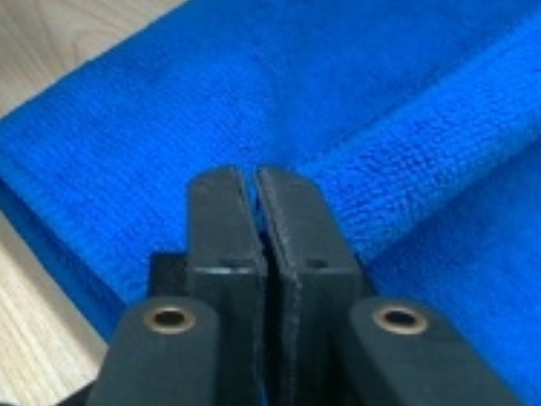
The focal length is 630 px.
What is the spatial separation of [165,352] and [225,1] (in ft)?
0.465

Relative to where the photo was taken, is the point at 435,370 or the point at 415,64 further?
the point at 415,64

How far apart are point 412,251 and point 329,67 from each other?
6.2cm

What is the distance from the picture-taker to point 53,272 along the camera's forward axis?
5.98 inches

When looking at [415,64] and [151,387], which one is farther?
[415,64]

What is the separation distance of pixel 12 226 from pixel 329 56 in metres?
0.101

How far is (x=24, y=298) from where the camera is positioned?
0.495 feet

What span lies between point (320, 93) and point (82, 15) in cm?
9.1

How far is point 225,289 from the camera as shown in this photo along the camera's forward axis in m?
0.076

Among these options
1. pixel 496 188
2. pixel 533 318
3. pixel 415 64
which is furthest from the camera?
pixel 415 64

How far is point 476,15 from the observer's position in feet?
0.653

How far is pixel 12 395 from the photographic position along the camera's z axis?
138 millimetres

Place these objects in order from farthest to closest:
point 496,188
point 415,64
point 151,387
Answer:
point 415,64
point 496,188
point 151,387

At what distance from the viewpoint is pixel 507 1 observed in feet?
0.666

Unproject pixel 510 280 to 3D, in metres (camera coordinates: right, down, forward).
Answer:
(0.051, 0.017, 0.144)

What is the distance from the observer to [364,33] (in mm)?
191

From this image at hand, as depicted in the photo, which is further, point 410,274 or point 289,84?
point 289,84

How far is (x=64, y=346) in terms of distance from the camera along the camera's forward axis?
0.476 ft

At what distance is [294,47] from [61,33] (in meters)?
0.080

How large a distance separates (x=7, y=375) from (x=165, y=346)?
95 millimetres

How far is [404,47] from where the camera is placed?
0.191 m

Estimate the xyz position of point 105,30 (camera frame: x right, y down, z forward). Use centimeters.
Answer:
(-5.6, -5.8, 20.3)

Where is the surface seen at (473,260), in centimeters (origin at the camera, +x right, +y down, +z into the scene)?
(4.5, 1.3, 14.8)
